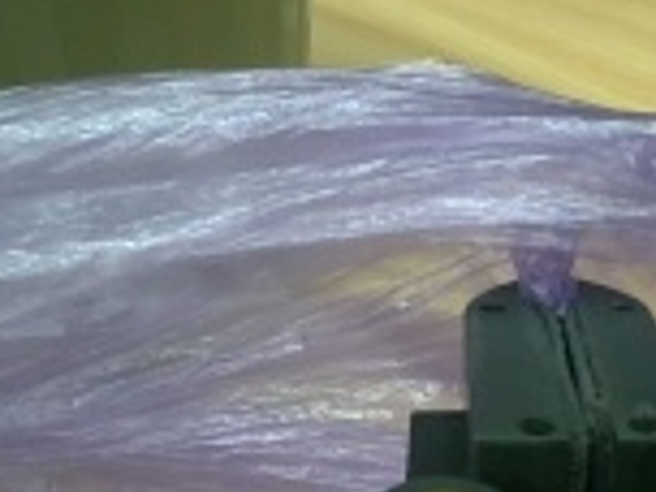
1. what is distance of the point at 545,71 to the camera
14.8 in, roughly.
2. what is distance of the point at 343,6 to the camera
16.5 in, roughly.
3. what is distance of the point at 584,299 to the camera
4.2 in, roughly.
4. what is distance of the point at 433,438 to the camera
3.4 in, roughly.
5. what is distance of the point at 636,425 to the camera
3.0 in, roughly.
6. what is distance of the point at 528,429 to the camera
3.1 in, roughly.
